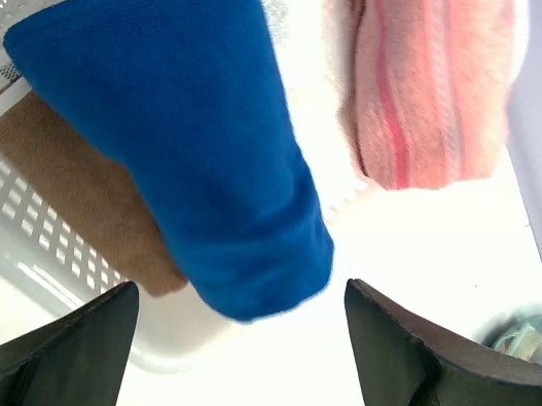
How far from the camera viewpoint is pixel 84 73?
0.133m

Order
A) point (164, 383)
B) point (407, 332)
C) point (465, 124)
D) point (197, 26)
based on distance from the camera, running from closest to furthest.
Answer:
point (407, 332), point (197, 26), point (465, 124), point (164, 383)

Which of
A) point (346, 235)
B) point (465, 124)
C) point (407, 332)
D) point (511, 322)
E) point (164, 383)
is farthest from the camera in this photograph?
point (511, 322)

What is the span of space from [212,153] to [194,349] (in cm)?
13.4

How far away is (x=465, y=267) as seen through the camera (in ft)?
1.860

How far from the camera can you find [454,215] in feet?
1.669

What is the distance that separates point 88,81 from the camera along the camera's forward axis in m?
0.134

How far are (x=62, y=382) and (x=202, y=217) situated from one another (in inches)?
3.43

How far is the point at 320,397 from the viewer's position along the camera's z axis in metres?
0.486

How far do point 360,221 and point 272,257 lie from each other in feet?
0.852

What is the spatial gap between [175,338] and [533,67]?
1.423ft

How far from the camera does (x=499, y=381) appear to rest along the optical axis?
5.8 centimetres

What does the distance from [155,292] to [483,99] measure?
0.203 metres

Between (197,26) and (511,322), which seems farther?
(511,322)

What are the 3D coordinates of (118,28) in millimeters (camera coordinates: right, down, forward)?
(-48, -55, 127)

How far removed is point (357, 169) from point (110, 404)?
0.193m

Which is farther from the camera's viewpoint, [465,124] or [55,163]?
[465,124]

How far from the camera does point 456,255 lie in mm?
542

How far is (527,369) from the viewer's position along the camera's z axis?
0.069 m

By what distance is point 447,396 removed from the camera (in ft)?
0.228

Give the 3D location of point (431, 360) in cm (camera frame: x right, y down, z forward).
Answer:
(3.1, 3.1, 7.7)

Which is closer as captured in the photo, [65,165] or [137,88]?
[137,88]

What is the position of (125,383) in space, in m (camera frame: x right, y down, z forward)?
(-0.125, 0.156, 0.335)
